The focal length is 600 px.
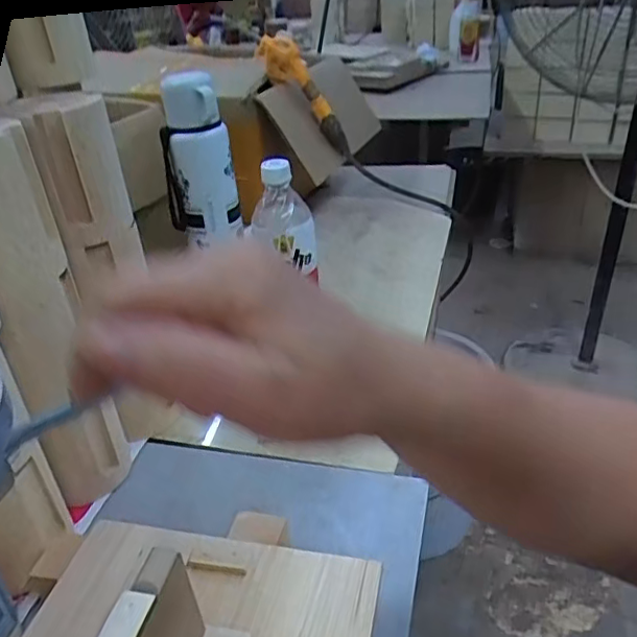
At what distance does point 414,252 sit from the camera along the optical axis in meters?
0.799

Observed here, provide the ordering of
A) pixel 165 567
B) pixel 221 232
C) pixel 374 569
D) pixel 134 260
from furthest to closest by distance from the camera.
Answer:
pixel 221 232
pixel 134 260
pixel 374 569
pixel 165 567

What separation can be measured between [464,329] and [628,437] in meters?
1.762

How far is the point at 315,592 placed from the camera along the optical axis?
379 millimetres

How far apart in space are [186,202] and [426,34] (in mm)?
1416

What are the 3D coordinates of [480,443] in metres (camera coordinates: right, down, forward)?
(0.060, 0.046, 0.221)

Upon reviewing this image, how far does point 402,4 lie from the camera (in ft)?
6.193

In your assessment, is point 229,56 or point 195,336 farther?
point 229,56

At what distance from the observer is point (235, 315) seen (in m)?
0.168

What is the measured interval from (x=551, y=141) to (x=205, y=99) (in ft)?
5.216

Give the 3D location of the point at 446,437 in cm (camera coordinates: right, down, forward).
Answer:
(4.5, 4.2, 21.1)

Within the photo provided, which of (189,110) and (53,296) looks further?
(189,110)

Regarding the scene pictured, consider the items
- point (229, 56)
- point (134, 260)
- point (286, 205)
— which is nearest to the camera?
point (134, 260)

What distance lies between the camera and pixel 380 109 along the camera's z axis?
1.856 meters

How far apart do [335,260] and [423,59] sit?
1190mm

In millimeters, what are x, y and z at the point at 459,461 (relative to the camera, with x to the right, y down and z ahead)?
(51, 51, 216)

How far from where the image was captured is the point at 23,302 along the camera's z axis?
15.66 inches

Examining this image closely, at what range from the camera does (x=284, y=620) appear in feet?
1.194

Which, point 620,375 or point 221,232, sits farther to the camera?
point 620,375

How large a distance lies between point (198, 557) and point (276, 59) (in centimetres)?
66.2

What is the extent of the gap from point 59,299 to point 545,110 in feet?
6.542

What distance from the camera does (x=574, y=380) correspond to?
162.2 cm

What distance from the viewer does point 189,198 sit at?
0.717 metres
